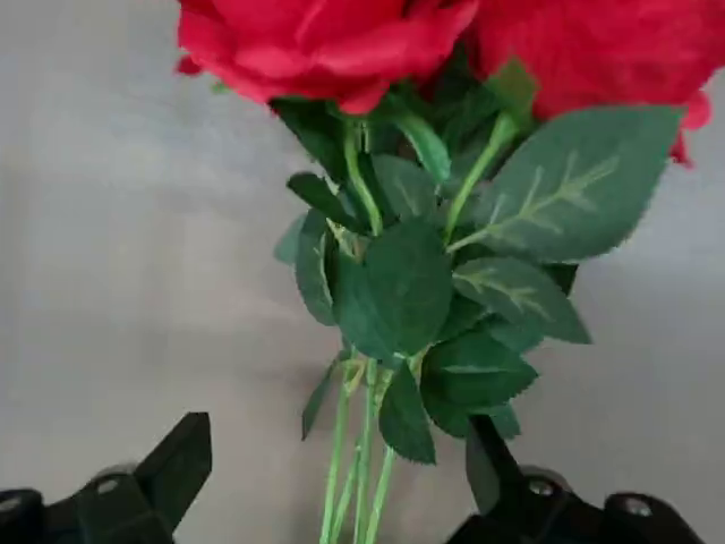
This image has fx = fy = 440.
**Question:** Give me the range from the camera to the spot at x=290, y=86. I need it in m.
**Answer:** 0.116

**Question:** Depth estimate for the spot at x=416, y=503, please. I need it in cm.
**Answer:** 24.9

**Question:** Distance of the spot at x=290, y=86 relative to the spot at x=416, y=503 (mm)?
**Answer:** 229

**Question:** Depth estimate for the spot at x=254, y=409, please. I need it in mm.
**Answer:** 243

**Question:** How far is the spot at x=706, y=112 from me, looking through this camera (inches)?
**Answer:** 4.9

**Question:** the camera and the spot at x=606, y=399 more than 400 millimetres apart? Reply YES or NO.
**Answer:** NO

